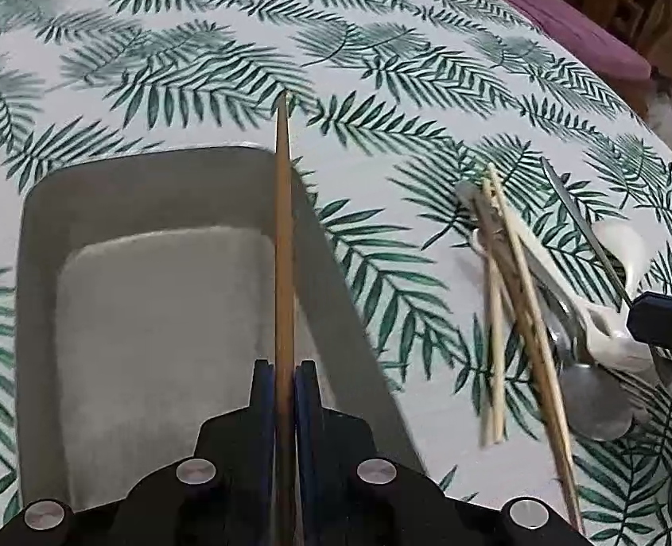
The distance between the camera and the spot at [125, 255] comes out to 22.8 cm.
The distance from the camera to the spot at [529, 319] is 25.1 cm.
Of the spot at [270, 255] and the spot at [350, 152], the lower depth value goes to the spot at [270, 255].
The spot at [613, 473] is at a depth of 21.1 cm.
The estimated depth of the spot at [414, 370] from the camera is 22.8 cm.
